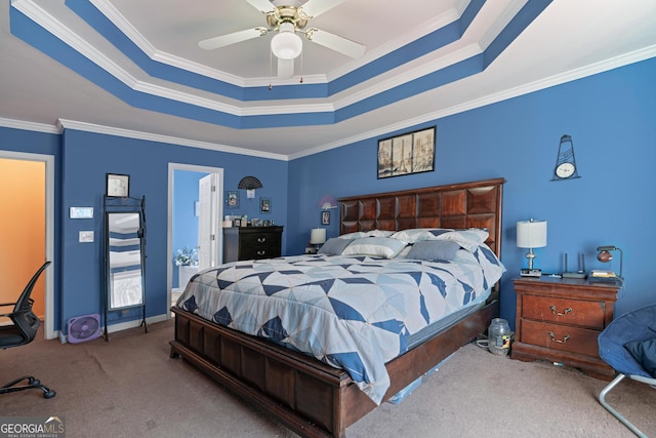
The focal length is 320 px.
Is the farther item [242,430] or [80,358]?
[80,358]

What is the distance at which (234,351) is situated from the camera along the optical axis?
2.29 m

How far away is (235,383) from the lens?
221 centimetres

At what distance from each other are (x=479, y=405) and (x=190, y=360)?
2.25 meters

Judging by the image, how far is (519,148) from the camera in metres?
3.27

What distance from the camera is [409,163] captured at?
13.8ft

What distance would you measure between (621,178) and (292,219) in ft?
14.5

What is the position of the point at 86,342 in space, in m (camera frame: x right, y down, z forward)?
(-2.73, 1.39, 3.67)

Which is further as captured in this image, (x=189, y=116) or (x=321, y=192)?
(x=321, y=192)

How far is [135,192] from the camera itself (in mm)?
4328

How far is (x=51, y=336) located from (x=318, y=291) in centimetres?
389

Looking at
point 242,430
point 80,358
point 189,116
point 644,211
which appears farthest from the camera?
point 189,116

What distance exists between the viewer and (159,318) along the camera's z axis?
4496 millimetres

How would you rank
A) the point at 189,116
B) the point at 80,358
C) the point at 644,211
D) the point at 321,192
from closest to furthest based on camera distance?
the point at 644,211
the point at 80,358
the point at 189,116
the point at 321,192

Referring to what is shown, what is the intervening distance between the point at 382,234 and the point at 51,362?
3562 mm

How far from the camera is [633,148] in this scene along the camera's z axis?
8.66ft

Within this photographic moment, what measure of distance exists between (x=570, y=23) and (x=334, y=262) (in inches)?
99.0

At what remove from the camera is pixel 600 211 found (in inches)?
110

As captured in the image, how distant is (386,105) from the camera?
365 cm

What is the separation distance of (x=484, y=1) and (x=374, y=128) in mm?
2202

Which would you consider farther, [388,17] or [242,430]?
[388,17]

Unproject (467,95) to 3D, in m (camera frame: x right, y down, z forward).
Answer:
(1.49, -1.31, 3.44)

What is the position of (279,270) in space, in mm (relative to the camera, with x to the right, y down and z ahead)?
(-378, 398, 2514)
